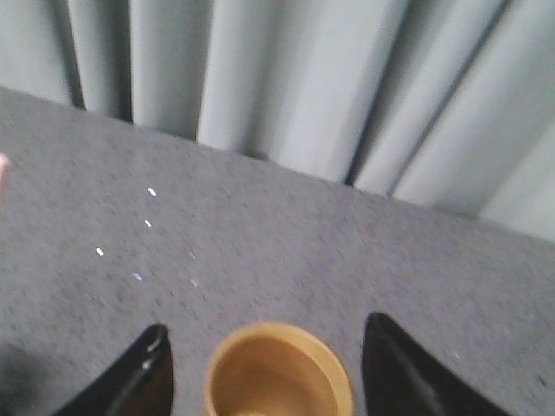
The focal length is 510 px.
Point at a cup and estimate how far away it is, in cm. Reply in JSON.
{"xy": [278, 411], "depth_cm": 36.7}
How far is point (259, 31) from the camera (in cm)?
51.7
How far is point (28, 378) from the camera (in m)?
0.390
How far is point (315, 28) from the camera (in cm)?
50.6
